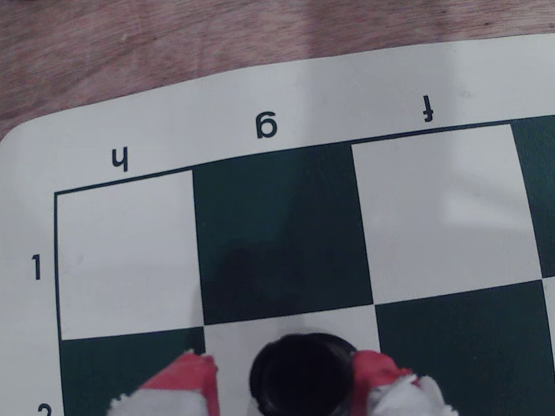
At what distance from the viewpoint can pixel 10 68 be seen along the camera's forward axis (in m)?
0.171

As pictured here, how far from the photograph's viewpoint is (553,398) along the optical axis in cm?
12.1

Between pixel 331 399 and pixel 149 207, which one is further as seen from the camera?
pixel 149 207

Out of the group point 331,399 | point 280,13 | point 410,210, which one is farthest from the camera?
point 280,13

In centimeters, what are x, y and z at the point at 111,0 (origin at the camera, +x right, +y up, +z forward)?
(-4.7, 6.0, 17.0)

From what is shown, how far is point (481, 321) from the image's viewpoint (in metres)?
0.128

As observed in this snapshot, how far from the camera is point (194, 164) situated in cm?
15.0

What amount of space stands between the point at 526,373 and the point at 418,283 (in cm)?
3.1

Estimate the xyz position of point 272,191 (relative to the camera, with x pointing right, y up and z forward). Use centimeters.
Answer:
(-0.1, 0.4, 14.4)

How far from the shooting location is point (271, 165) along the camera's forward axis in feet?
0.479

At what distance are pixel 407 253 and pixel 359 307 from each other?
15 millimetres

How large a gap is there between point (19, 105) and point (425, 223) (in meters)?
0.113

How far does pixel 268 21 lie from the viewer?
15.8 centimetres

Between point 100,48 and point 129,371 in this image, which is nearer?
point 129,371

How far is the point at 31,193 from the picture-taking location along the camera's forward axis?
0.156 m

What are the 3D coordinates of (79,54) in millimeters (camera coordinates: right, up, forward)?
(-55, 43, 167)

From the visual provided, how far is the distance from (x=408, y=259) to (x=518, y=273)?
0.95 inches

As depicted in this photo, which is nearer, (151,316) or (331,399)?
(331,399)

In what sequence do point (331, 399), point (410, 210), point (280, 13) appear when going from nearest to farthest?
point (331, 399) → point (410, 210) → point (280, 13)

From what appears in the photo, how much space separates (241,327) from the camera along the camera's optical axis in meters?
0.137

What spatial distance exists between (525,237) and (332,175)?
4.5 centimetres

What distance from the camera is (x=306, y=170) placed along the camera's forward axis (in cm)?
14.4

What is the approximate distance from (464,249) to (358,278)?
23 mm
